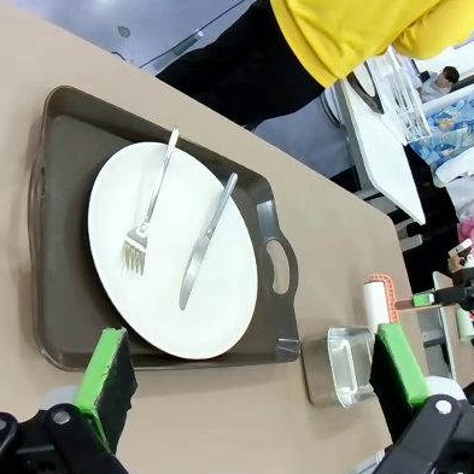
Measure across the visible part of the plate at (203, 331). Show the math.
Actual span ≈ 25.3 cm
Opposite edges: (122, 150), (223, 353)
Span in the image = √((223 - 122)² + (353 - 150)²) = 227 px
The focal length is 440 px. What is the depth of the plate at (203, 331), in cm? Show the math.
Distance from the camera = focal length · actual span / span in the image = 440 · 25.3 / 227 = 49.0 cm
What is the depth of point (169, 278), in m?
0.472
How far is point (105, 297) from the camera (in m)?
0.407
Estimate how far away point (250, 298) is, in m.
0.554
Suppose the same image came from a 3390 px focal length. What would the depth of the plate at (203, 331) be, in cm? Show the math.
Distance from the camera = focal length · actual span / span in the image = 3390 · 25.3 / 227 = 377.8 cm
